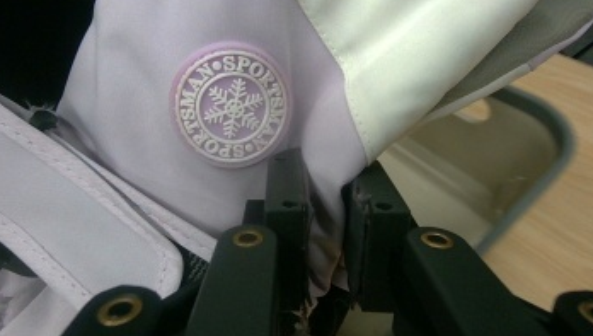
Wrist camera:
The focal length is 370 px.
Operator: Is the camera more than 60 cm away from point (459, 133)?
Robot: no
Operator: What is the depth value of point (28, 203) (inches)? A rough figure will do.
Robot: 3 in
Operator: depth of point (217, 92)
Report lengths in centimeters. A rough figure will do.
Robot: 8 cm
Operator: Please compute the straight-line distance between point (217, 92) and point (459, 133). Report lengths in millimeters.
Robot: 231 mm
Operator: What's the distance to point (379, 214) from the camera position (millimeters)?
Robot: 75 mm
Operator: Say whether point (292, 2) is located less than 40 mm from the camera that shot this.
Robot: no
